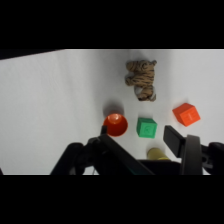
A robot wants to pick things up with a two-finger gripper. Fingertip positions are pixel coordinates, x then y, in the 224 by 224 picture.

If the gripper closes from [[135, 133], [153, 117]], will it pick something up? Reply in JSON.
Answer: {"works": true}

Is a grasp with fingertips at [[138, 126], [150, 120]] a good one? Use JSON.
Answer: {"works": false, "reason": "too_narrow"}

